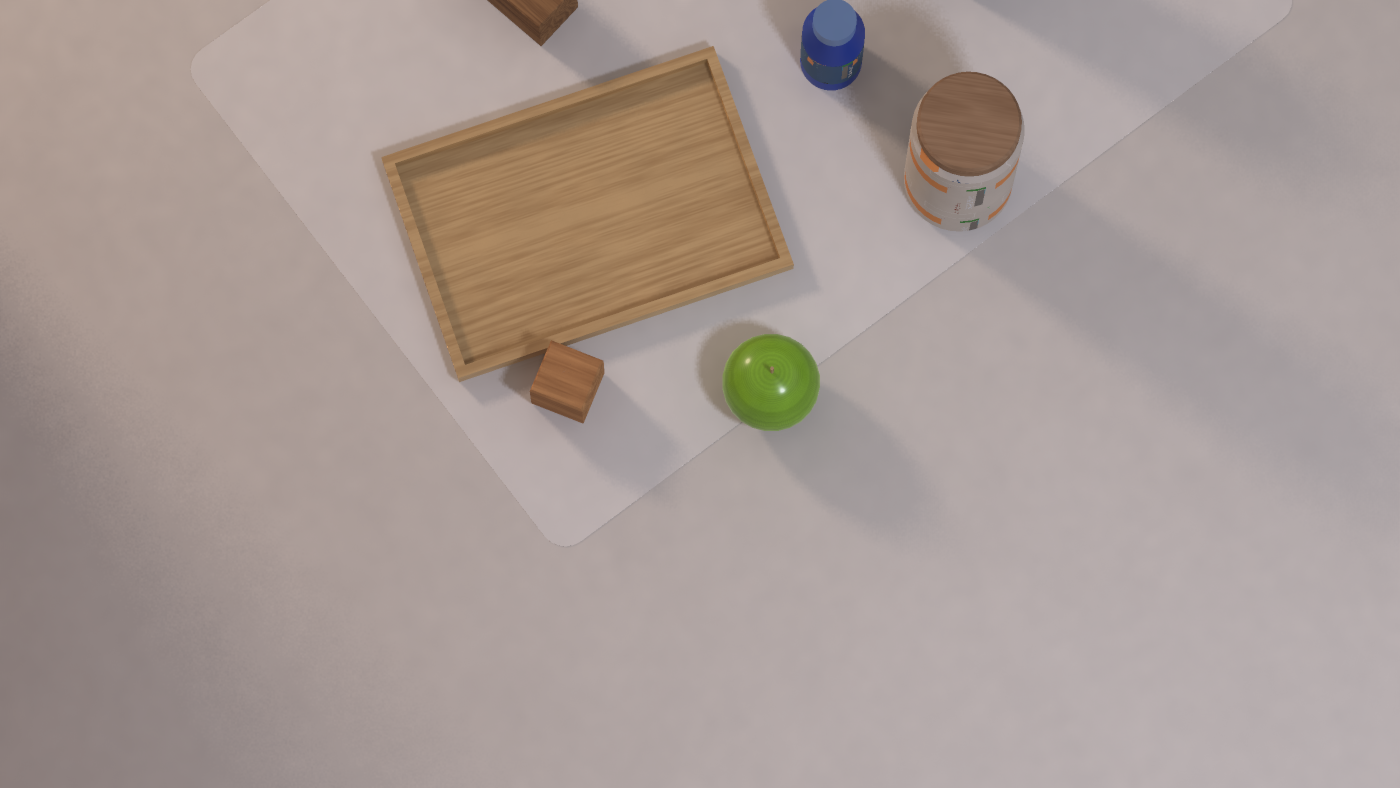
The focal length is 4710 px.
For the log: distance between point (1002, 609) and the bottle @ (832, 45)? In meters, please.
About 0.40 metres apart.
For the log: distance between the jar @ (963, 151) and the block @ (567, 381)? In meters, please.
About 0.32 metres apart.
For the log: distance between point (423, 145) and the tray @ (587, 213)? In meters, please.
About 0.12 metres apart.
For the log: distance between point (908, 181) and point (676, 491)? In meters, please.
About 0.27 metres apart.
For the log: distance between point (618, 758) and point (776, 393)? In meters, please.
About 0.27 metres apart.
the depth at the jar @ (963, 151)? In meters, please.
Maybe 3.15 metres.
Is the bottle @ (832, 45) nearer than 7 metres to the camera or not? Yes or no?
Yes.
